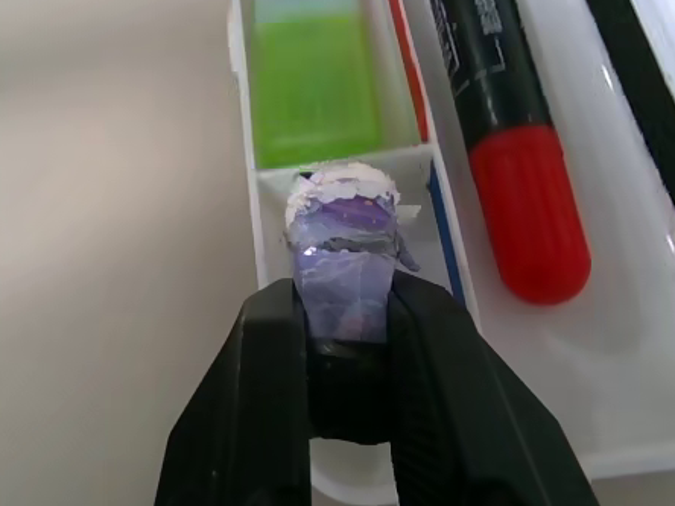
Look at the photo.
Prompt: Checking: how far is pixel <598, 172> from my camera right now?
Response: About 132 mm

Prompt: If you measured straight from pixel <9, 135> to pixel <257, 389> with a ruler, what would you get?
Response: About 128 mm

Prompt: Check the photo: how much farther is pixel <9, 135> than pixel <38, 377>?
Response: About 27 mm

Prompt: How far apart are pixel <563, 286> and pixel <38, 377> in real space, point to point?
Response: About 111 mm

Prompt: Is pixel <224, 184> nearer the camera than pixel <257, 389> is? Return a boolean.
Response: False

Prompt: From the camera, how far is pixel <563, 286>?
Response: About 118 mm

